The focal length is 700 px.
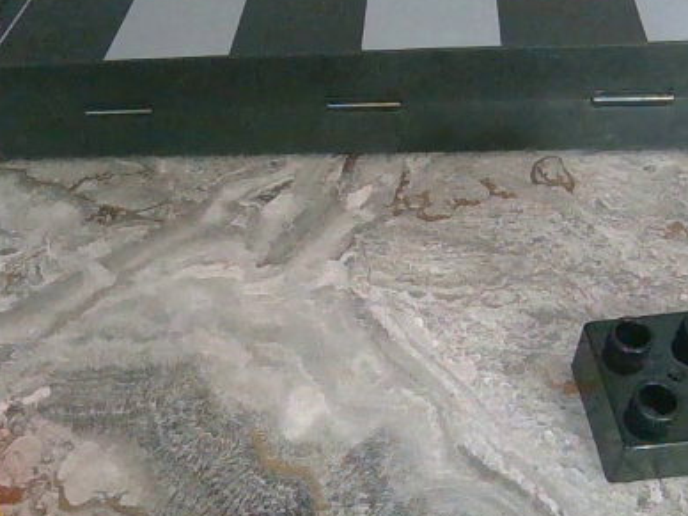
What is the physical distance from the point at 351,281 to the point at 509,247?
0.05 m

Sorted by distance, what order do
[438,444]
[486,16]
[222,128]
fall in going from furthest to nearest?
[222,128]
[486,16]
[438,444]

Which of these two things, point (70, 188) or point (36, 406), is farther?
point (70, 188)

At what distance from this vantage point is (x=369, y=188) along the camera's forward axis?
8.75 inches

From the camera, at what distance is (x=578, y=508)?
0.15m

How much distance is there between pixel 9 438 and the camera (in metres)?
0.18

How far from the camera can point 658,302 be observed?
0.18 m

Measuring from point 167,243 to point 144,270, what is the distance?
0.01 metres

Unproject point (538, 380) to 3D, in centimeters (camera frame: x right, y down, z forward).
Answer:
(4.8, 3.0, 17.4)

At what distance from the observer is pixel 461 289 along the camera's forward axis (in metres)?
0.19

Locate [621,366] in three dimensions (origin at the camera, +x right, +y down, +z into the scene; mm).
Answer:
(61, 24, 152)

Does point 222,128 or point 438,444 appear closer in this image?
point 438,444

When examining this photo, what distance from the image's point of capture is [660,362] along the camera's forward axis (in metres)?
0.15

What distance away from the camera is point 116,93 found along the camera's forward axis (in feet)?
0.72

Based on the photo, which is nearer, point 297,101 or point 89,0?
point 297,101

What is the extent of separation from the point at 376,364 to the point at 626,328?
6.1 centimetres

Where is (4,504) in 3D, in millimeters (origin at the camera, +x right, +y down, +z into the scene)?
(-82, 60, 165)

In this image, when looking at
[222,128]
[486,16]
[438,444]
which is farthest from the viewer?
[222,128]

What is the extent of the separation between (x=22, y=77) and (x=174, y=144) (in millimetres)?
52

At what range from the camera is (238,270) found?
206 millimetres

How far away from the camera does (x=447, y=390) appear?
17.4 centimetres

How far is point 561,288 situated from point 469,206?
0.128 ft

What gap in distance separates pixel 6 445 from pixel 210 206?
0.300 feet
